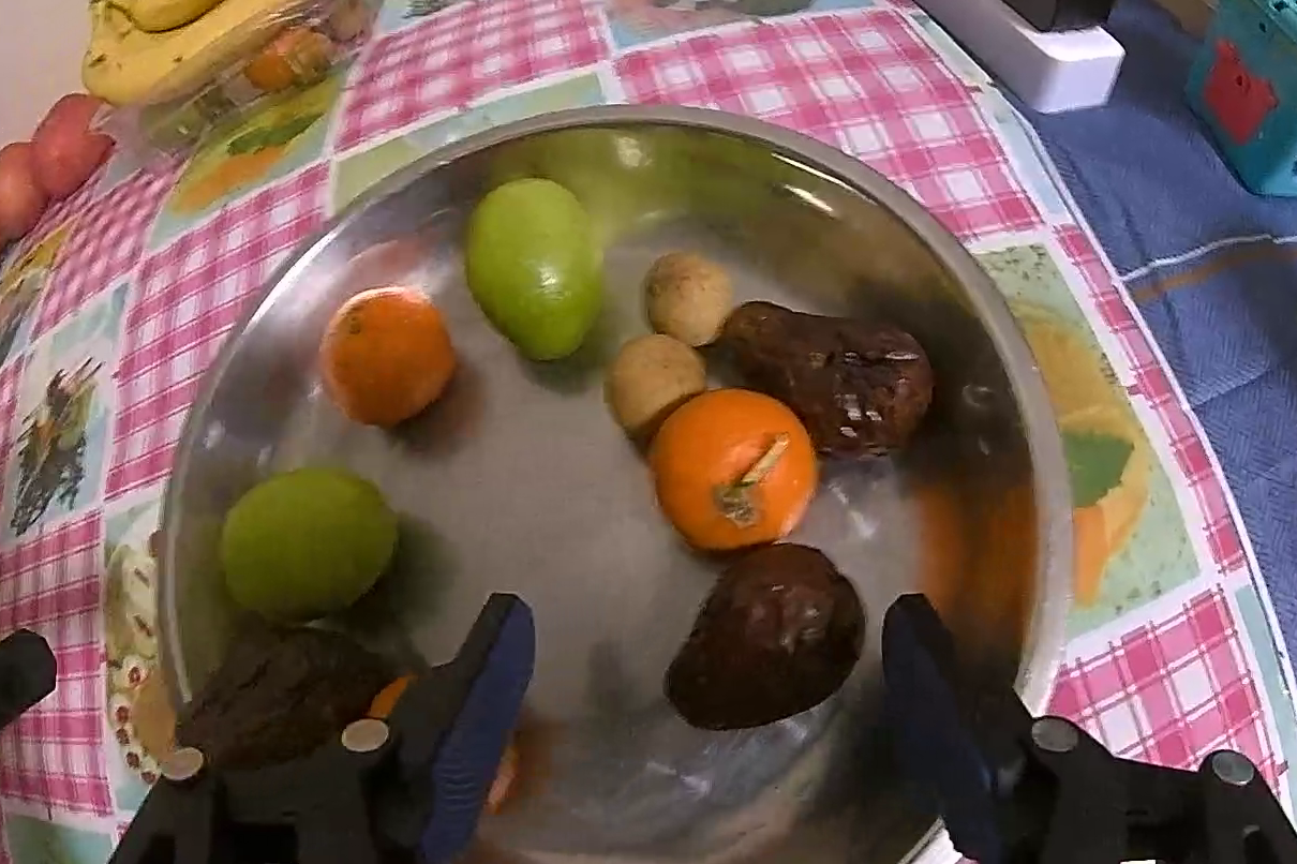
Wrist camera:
distance from camera to the orange near (733, 461)? Measure in centimetres. Digits only.
13.2
Am I right that the orange near (733, 461) is wider than 2 centimeters? True or false?
True.
